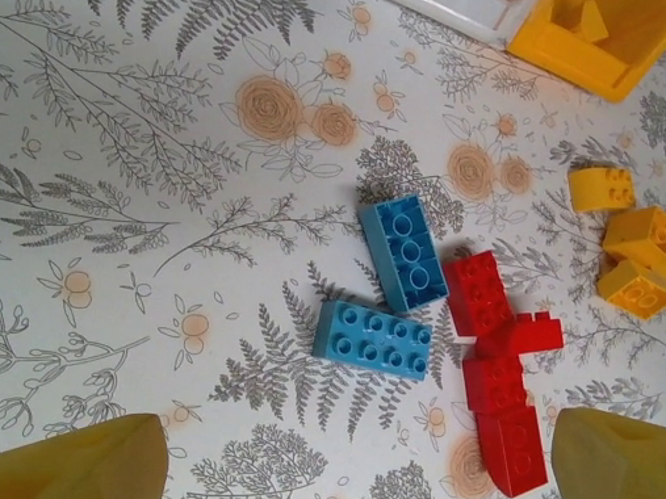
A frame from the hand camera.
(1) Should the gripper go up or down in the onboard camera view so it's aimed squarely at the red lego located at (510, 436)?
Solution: down
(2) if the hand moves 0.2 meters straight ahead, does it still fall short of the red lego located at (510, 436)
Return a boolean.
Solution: false
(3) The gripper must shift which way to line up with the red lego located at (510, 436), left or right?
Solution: right
